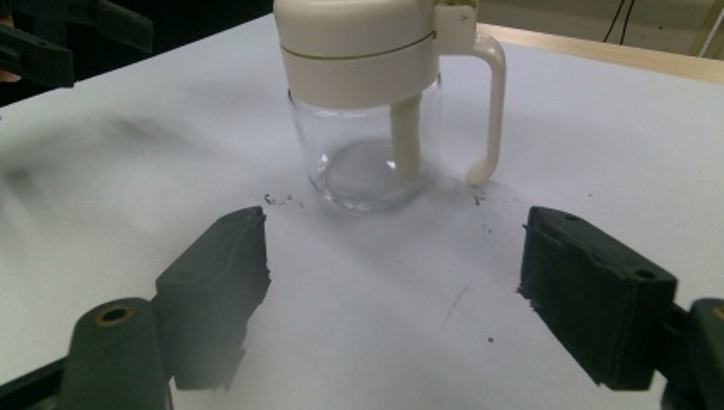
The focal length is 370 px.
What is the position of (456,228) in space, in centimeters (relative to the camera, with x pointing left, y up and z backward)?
(-5.2, -1.3, -20.4)

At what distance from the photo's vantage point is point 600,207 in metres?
0.202

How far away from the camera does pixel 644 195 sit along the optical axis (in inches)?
8.07

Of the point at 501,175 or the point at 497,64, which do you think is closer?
the point at 497,64

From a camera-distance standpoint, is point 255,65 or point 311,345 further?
point 255,65

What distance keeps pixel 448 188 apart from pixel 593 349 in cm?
16.0

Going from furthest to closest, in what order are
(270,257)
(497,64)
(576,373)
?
(270,257), (497,64), (576,373)

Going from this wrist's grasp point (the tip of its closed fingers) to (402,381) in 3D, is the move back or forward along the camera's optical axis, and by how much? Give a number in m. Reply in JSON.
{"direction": "forward", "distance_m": 0.035}

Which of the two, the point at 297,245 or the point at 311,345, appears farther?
the point at 297,245

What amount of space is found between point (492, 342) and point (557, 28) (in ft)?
4.949

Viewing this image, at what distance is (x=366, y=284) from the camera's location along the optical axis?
0.184m

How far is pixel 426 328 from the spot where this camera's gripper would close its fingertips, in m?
0.073

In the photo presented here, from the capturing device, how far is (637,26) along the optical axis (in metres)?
1.182

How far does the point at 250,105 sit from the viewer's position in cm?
34.4

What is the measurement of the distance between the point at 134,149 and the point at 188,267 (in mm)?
292

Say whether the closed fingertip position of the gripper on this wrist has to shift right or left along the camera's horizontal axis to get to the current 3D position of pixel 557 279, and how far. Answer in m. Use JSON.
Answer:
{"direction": "right", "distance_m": 0.034}

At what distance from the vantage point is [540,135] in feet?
0.846

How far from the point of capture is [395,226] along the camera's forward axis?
0.690 ft

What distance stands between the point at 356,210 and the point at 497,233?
0.266 ft

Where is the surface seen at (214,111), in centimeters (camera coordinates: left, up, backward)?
(13.6, 8.6, -34.2)

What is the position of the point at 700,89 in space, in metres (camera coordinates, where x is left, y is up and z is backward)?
(-0.257, 0.087, -0.279)

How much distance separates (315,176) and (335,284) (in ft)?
0.212

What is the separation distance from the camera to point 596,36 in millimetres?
1258

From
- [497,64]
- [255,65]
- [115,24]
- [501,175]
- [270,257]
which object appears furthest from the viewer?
[255,65]

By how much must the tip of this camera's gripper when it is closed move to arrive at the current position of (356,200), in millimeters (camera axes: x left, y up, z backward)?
(12, 9, -106)

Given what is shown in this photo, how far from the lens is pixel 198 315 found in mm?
65

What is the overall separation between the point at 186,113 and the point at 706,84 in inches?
17.04
